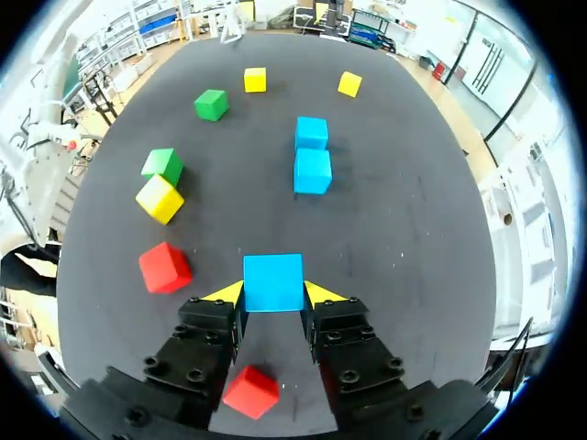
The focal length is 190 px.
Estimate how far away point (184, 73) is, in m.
0.28
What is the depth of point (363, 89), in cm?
27.0
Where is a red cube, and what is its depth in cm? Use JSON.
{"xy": [163, 265], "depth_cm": 12.2}
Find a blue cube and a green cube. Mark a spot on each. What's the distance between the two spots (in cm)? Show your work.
Blue cube: pixel (273, 277), depth ≈ 9.9 cm
Green cube: pixel (211, 105), depth ≈ 19.7 cm
Gap across the image ≈ 18.2 cm
Depth gap = 19.7 - 9.9 = 9.8 cm
Distance = sqrt(gap across the image^2 + depth gap^2) = sqrt(18.2^2 + 9.8^2) = 20.7 cm
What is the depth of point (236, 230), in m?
0.17
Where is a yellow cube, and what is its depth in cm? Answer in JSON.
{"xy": [160, 199], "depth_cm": 14.2}
